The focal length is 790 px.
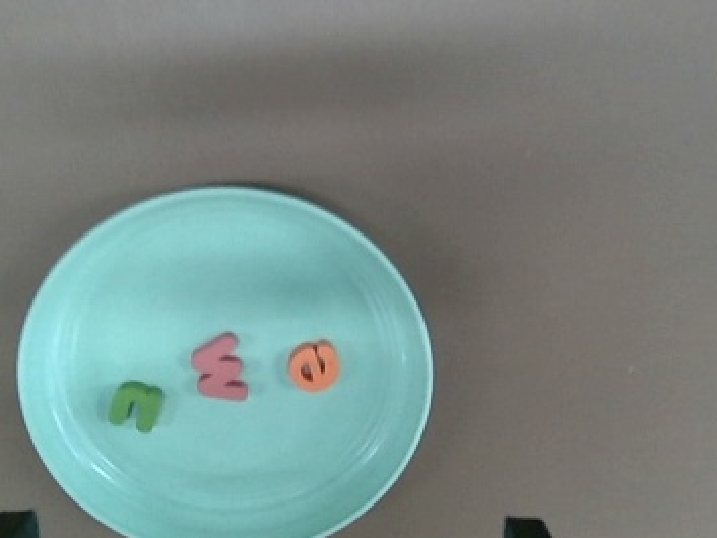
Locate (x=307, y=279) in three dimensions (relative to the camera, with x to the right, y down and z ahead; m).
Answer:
(-0.025, 0.005, 0.387)

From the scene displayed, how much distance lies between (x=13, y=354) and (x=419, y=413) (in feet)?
0.678

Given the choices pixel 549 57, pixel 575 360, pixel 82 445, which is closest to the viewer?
pixel 549 57

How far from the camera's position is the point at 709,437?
1.461 feet

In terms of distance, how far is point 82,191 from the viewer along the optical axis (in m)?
0.368

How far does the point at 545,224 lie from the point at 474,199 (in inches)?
1.53

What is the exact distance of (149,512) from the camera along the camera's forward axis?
1.337 ft

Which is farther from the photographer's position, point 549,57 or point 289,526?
point 289,526

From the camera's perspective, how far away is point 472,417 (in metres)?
0.427

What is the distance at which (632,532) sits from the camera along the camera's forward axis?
0.462 m

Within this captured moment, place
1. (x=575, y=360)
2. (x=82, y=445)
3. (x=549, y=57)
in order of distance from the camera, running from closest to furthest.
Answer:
(x=549, y=57) < (x=82, y=445) < (x=575, y=360)

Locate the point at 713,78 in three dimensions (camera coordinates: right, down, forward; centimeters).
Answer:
(17.0, -9.2, 37.9)

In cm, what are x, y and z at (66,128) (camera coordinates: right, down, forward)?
(-13.6, -6.5, 35.8)

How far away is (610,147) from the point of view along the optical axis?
15.19 inches

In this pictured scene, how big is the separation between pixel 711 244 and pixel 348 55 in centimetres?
21.0

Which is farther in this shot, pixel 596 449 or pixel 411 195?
pixel 596 449

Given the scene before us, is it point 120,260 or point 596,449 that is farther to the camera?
point 596,449

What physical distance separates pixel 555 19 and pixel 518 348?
16.6 cm

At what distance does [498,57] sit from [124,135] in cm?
17.8

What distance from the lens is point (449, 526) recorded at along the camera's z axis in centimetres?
44.9

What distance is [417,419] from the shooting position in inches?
15.62

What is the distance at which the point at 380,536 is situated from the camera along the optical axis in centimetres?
44.7

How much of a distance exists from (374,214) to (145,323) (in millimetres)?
126
